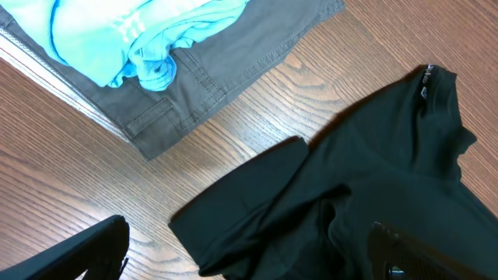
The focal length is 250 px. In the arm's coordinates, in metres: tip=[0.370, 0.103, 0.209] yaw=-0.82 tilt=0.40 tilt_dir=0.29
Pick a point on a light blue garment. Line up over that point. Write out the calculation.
Light blue garment: at (111, 37)
Where the gripper would land: (216, 150)
Offset right in the image ≈ -0.087 m
Offset up in the image ≈ 0.105 m
Image right, in the arm's axes = (cos(yaw), sin(yaw)) = (cos(-0.82), sin(-0.82)) = (0.682, -0.731)
Image up, in the arm's axes = (-sin(yaw), cos(yaw)) = (0.731, 0.682)
Move = offset right * image right + offset up * image up = -0.087 * (0.682, -0.731) + 0.105 * (0.731, 0.682) = (0.017, 0.135) m
Target = tip + move = (0.370, 0.103) + (0.017, 0.135) = (0.387, 0.238) m
Distance to move = sqrt(0.017^2 + 0.135^2) = 0.136 m
Lined up already (within 0.02 m)? 0.136 >= 0.02, so no
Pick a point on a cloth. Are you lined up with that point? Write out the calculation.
Cloth: at (275, 225)
Where the gripper would land: (216, 150)
Offset right in the image ≈ 0.072 m
Offset up in the image ≈ -0.092 m
Image right, in the arm's axes = (cos(yaw), sin(yaw)) = (cos(-0.82), sin(-0.82)) = (0.682, -0.731)
Image up, in the arm's axes = (-sin(yaw), cos(yaw)) = (0.731, 0.682)
Move = offset right * image right + offset up * image up = 0.072 * (0.682, -0.731) + (-0.092) * (0.731, 0.682) = (-0.018, -0.115) m
Target = tip + move = (0.370, 0.103) + (-0.018, -0.115) = (0.352, -0.012) m
Distance to move = sqrt((-0.018)^2 + (-0.115)^2) = 0.116 m
Lined up (within 0.02 m)? 0.116 >= 0.02, so no
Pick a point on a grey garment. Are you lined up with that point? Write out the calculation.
Grey garment: at (223, 62)
Where the gripper would land: (216, 150)
Offset right in the image ≈ 0.004 m
Offset up in the image ≈ 0.092 m
Image right, in the arm's axes = (cos(yaw), sin(yaw)) = (cos(-0.82), sin(-0.82)) = (0.682, -0.731)
Image up, in the arm's axes = (-sin(yaw), cos(yaw)) = (0.731, 0.682)
Move = offset right * image right + offset up * image up = 0.004 * (0.682, -0.731) + 0.092 * (0.731, 0.682) = (0.070, 0.060) m
Target = tip + move = (0.370, 0.103) + (0.070, 0.060) = (0.440, 0.163) m
Distance to move = sqrt(0.070^2 + 0.060^2) = 0.092 m
Lined up (within 0.02 m)? 0.092 >= 0.02, so no
